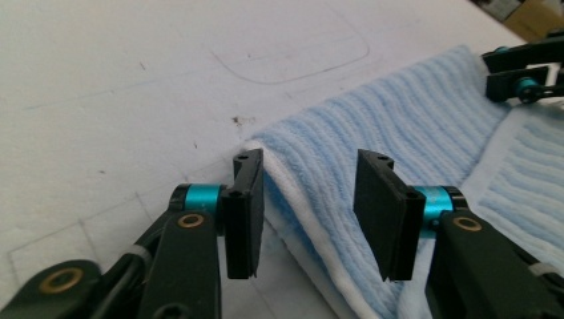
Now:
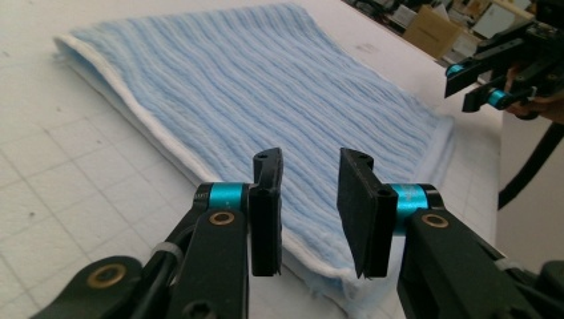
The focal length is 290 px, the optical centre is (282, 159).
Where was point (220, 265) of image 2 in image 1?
on the gripper
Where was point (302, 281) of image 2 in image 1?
moved
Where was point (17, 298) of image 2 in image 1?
out of view
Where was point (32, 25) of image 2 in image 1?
[164, 28]
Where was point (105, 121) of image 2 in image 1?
hidden
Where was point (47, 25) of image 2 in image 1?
[177, 27]
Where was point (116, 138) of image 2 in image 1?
hidden
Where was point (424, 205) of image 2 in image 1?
on the gripper
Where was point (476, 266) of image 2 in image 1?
on the gripper
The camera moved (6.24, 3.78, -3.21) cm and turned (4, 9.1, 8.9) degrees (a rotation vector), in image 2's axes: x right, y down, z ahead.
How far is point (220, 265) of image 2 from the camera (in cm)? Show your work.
Same point in image 1: it moves with the camera, so can't triangulate
Depth ≈ 5.4 cm
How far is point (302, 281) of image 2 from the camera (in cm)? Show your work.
Same point in image 1: it moved, so can't triangulate
Depth ≈ 14.1 cm
